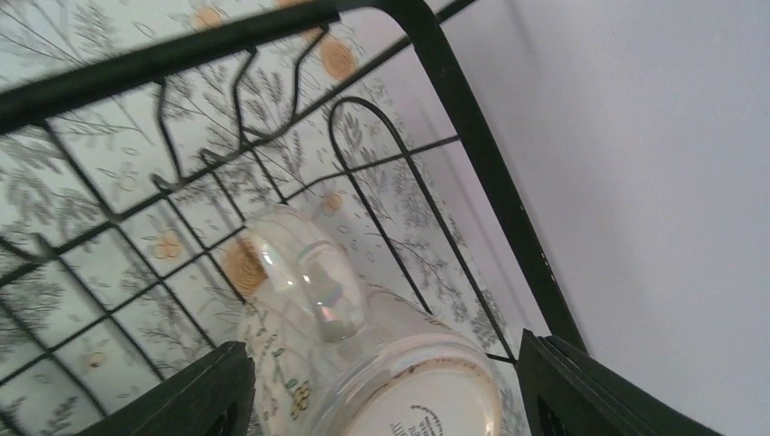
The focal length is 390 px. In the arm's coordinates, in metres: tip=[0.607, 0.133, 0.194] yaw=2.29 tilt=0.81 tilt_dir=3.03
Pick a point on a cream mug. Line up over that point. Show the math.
Cream mug: at (370, 371)
Going straight down, the gripper lands at: (342, 340)
Offset right in the picture ≈ 0.003 m
Offset up in the picture ≈ -0.008 m
Picture right, in the arm's axes = (cos(yaw), sin(yaw)) = (cos(2.29), sin(2.29)) = (-0.659, 0.752)
Picture up, in the arm's axes = (-sin(yaw), cos(yaw)) = (-0.752, -0.659)
Move = offset right × picture right + offset up × picture up = 0.003 × (-0.659, 0.752) + (-0.008) × (-0.752, -0.659) = (0.004, 0.008) m
Target = tip + move = (0.607, 0.133) + (0.004, 0.008) = (0.611, 0.141) m
Length of the move = √(0.004² + 0.008²) = 0.009 m
Lined up before the move (within 0.02 m)? 0.009 < 0.02, so yes
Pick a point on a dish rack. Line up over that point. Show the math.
Dish rack: at (49, 97)
Going straight down, the gripper lands at: (342, 340)
Offset right in the picture ≈ -0.069 m
Offset up in the picture ≈ 0.059 m
Picture right, in the arm's axes = (cos(yaw), sin(yaw)) = (cos(2.29), sin(2.29)) = (-0.659, 0.752)
Picture up, in the arm's axes = (-sin(yaw), cos(yaw)) = (-0.752, -0.659)
Move = offset right × picture right + offset up × picture up = -0.069 × (-0.659, 0.752) + 0.059 × (-0.752, -0.659) = (0.001, -0.091) m
Target = tip + move = (0.607, 0.133) + (0.001, -0.091) = (0.608, 0.042) m
Length of the move = √(0.001² + (-0.091)²) = 0.091 m
Lined up before the move (within 0.02 m)? 0.091 ≥ 0.02, so no
